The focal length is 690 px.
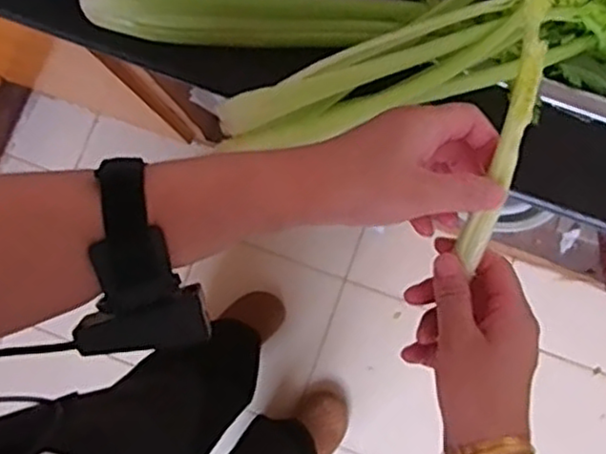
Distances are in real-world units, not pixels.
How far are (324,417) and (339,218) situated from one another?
41.63 inches

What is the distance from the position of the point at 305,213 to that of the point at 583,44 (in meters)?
0.36

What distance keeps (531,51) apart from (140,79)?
0.67 metres

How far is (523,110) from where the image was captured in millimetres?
390

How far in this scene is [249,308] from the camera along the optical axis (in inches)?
55.76

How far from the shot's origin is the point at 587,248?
121.6 centimetres

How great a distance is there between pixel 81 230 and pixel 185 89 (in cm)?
66.3

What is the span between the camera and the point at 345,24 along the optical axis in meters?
0.58

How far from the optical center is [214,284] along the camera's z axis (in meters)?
1.43

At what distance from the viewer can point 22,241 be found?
33.1 cm

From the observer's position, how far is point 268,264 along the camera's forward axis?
144.7cm

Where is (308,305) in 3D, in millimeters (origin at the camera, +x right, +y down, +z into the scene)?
(16, 159, 1451)

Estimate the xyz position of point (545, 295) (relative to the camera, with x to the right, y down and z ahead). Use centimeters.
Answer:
(50.2, 13.6, 140.2)

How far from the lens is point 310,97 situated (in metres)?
0.55

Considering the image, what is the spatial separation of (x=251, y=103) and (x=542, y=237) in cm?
86.0

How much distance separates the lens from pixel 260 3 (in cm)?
58.2

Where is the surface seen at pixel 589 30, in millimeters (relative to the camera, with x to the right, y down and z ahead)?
(260, -180, 596)
